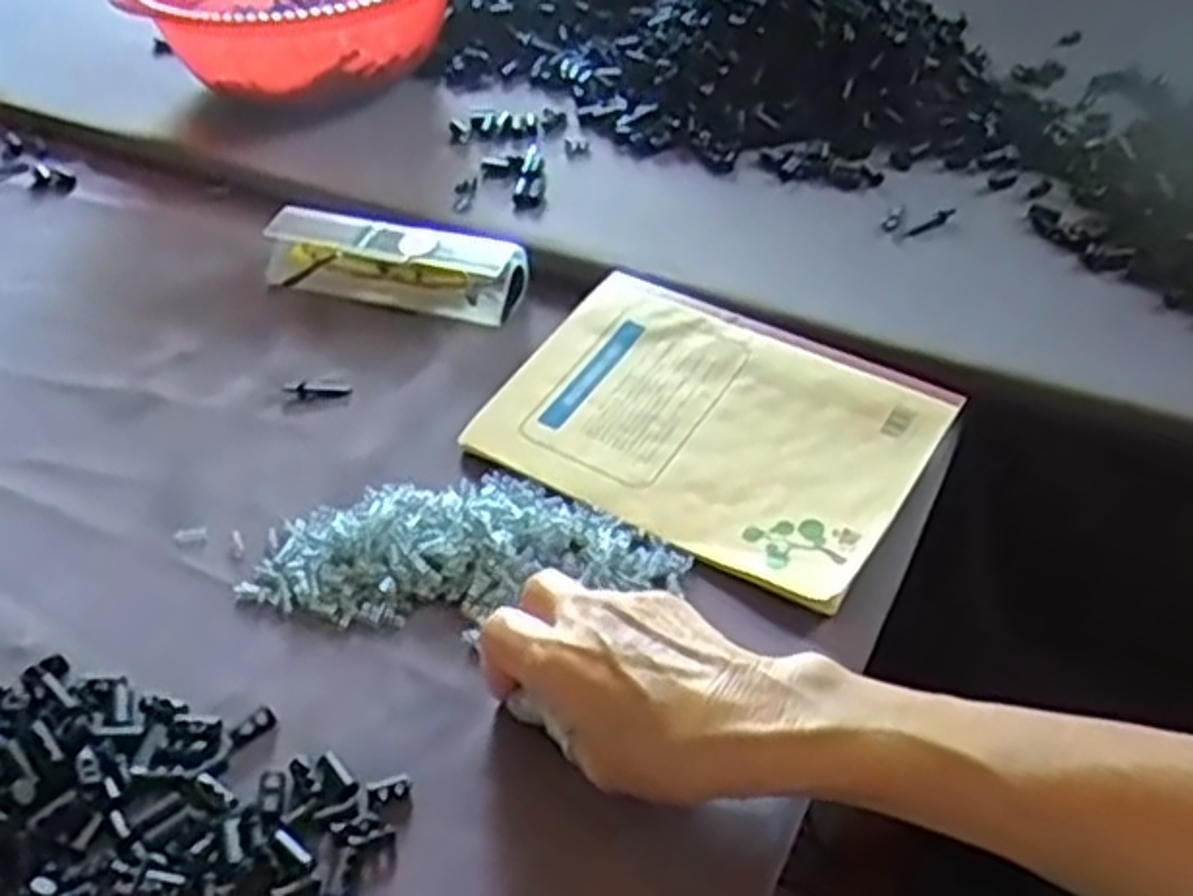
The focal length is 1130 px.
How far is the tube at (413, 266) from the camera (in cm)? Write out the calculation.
Edges: (263, 236), (529, 281)
Physical size ≈ 15.9 cm
Size in pixels = √((529 - 263)² + (281 - 236)²) = 270 px
Depth = focal length · physical size / size in pixels = 1130 · 15.9 / 270 = 66.5 cm
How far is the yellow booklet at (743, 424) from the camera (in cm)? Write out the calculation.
Edges: (537, 350), (901, 508)
Physical size ≈ 19.6 cm
Size in pixels = √((901 - 537)² + (508 - 350)²) = 397 px
Depth = focal length · physical size / size in pixels = 1130 · 19.6 / 397 = 55.8 cm
